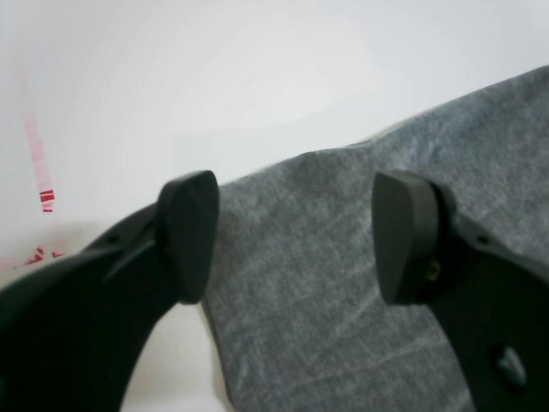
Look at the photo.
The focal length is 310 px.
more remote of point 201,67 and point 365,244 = point 201,67
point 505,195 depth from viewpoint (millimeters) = 163
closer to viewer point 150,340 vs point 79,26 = point 150,340
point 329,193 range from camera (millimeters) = 180
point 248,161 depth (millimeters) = 193
